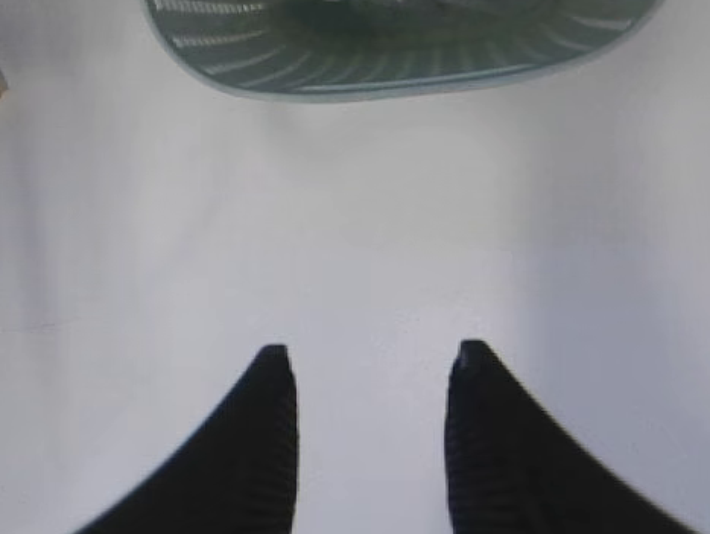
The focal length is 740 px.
Between the point at (475,333) and the point at (199,498), the object deeper in the scene is the point at (475,333).
In the real scene, the point at (570,66) and the point at (475,333) are separated by 14.0cm, point to point.
In the real scene, the point at (85,139) and the point at (426,288) are separated by 15.6cm, point to point.
